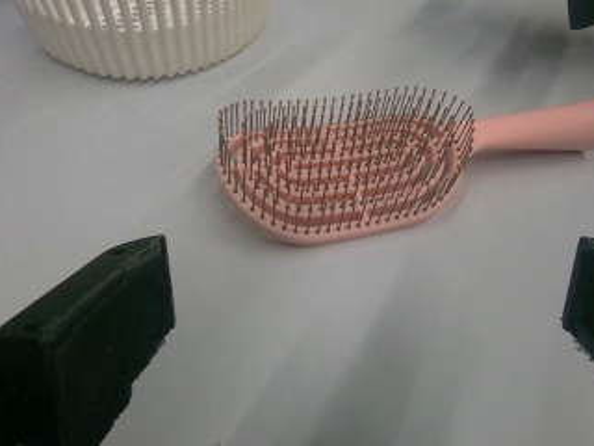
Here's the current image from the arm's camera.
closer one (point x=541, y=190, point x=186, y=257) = point x=186, y=257
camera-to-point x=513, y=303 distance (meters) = 0.168
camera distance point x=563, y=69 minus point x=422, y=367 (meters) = 0.145
